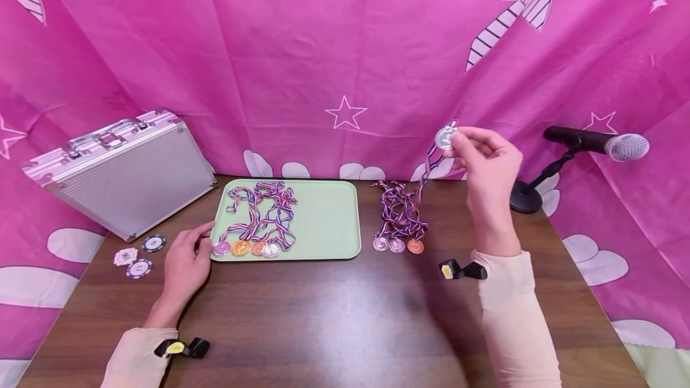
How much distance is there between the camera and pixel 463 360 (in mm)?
483

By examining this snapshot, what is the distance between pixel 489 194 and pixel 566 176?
1.478 ft

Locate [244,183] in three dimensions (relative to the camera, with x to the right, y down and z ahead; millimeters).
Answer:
(-262, -30, 620)

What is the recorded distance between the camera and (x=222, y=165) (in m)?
0.614

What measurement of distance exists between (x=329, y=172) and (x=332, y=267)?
251 millimetres

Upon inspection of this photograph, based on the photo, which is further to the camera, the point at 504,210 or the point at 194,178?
the point at 194,178

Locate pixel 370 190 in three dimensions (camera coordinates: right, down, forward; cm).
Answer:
(3.6, -1.0, 67.8)

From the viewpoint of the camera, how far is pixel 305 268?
1.734 feet

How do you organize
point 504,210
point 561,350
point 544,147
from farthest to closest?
point 544,147 > point 561,350 > point 504,210

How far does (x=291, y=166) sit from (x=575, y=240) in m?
0.692

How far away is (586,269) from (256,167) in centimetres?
78.3

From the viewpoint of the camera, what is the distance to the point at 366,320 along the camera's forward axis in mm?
476

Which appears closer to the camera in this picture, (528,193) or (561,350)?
(561,350)

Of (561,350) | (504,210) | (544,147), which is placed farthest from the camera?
(544,147)

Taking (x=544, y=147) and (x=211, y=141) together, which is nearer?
(x=211, y=141)

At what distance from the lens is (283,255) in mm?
533

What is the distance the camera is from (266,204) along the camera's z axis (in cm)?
59.6

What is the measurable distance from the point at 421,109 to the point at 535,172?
0.446 meters

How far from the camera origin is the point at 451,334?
0.493 m

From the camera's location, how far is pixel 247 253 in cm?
52.4

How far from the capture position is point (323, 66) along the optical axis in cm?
40.7

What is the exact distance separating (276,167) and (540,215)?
68.4 cm

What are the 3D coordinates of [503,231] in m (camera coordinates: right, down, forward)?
(0.187, 0.052, 0.333)
